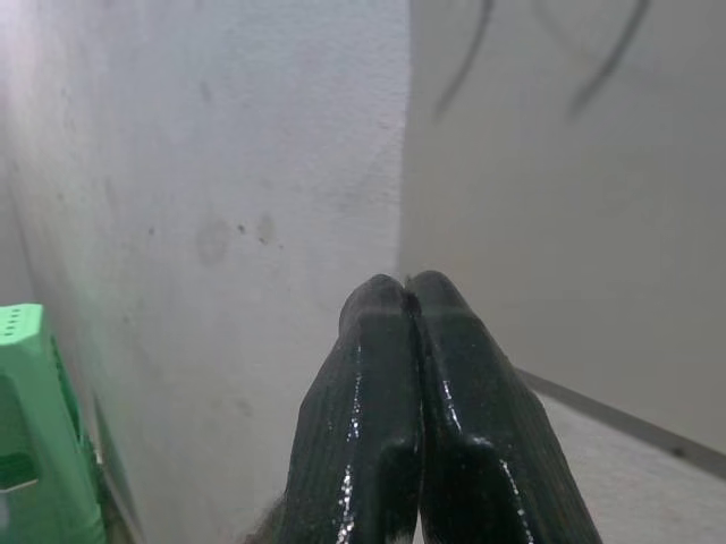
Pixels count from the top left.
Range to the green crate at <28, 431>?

86 cm

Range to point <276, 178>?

31 cm

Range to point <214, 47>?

34 cm

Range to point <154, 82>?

44 cm

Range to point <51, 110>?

84 cm

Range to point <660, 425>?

16 cm

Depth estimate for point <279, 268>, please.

33 cm

